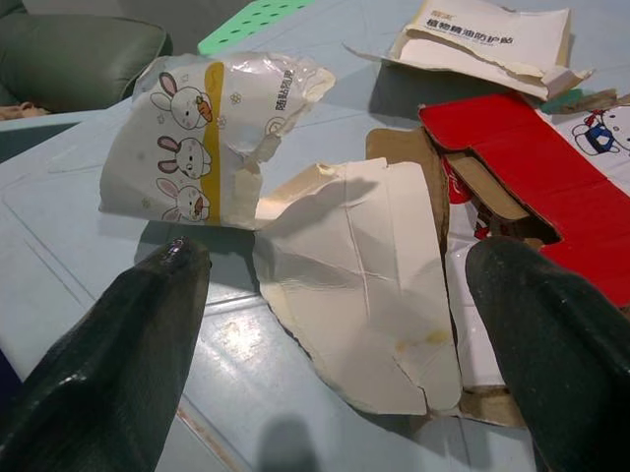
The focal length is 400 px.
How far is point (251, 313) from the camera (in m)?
0.16
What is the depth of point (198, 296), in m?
0.09
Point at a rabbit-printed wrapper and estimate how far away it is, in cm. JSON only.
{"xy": [198, 138], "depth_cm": 14.3}
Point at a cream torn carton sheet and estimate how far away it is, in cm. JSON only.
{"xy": [364, 265], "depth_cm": 13.7}
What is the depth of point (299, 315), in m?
0.15
